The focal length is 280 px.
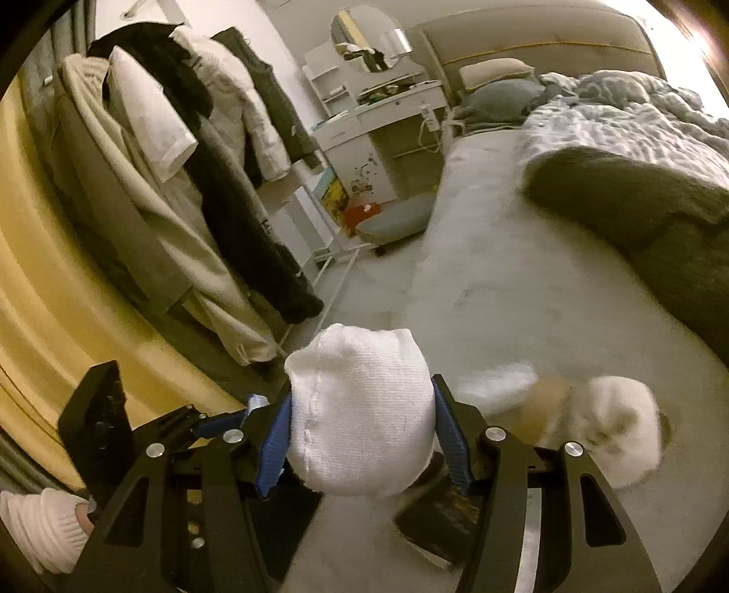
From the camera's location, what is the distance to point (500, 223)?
352mm

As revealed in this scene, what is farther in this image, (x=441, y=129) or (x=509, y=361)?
(x=441, y=129)

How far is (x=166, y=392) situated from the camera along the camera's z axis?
1.802 feet

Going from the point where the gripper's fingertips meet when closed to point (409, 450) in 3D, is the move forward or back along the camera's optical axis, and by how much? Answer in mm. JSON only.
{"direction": "back", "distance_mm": 33}

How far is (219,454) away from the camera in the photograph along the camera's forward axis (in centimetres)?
6.6

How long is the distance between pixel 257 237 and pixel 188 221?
6.39 inches

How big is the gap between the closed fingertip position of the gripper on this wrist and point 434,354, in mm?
141

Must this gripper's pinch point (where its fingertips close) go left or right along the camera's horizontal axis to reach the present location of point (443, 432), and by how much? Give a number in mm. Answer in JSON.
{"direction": "right", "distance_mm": 29}

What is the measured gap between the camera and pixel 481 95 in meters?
0.78

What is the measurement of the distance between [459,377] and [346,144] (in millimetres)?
1545

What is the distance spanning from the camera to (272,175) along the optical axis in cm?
90.9

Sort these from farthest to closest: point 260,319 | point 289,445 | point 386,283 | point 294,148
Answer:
point 386,283, point 294,148, point 260,319, point 289,445

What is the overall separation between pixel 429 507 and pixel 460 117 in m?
1.15

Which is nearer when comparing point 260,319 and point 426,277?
point 426,277

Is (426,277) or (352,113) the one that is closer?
(426,277)

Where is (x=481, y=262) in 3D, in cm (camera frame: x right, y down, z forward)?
(14.2, -5.3, 31.4)

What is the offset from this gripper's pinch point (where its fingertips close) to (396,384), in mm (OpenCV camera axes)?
(11, -7, -25)

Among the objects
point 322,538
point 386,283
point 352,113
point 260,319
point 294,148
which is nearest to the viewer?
point 322,538

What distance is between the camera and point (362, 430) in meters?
0.10

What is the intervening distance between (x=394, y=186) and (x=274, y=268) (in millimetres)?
1194

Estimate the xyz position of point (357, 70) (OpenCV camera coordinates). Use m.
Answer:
(-0.036, -1.434, 1.254)

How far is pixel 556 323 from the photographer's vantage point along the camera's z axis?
20.5cm

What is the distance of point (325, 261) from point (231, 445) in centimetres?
144.6

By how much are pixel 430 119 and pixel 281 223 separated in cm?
92.6

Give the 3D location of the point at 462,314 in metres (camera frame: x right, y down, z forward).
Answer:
(0.100, 0.008, 0.272)

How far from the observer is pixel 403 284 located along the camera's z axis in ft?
3.58

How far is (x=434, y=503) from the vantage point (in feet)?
0.45
